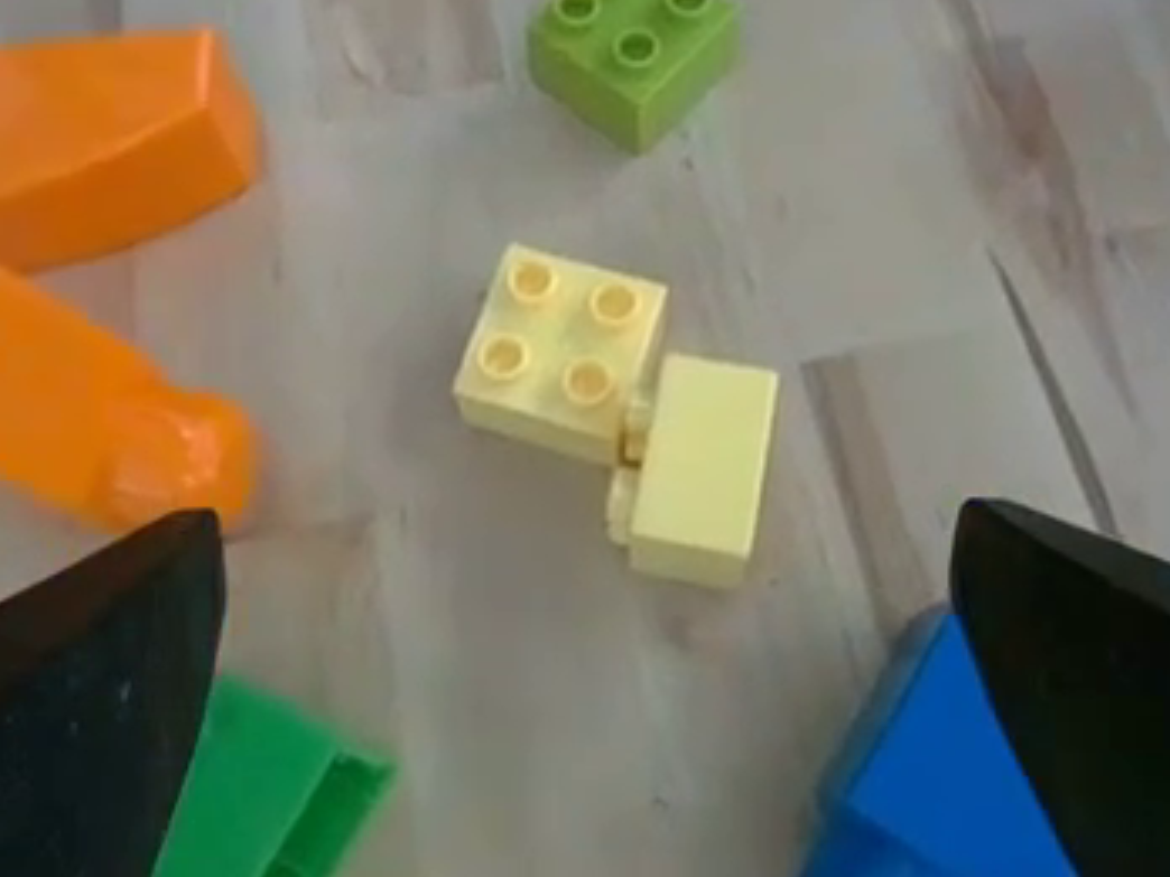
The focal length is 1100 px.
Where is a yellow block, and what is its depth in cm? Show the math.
Position in the image: (566, 334)
Edge pixels: (529, 440), (587, 268)
Span in pixels = √((587 - 529)² + (440 - 268)²) = 182 px
True span ≈ 3.4 cm
Distance from the camera = focal length · true span / span in pixels = 1100 · 3.4 / 182 = 20.5 cm
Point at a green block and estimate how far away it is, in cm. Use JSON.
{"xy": [633, 35], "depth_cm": 22.0}
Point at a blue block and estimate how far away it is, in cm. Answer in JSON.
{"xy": [939, 861], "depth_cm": 15.3}
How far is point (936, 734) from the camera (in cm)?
15.8
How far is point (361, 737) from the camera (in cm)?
19.7
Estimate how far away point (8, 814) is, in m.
0.069
